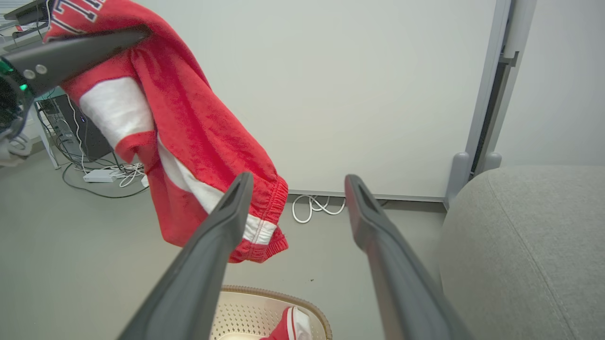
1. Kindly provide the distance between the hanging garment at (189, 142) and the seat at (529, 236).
0.375m
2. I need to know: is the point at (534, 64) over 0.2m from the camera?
yes
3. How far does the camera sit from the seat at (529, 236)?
0.260m
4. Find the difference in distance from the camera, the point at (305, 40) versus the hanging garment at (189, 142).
0.431m
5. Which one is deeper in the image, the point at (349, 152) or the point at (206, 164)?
the point at (349, 152)
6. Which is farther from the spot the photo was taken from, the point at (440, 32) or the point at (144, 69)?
the point at (440, 32)
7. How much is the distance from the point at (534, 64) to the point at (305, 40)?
0.529m
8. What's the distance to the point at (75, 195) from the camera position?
1.146m
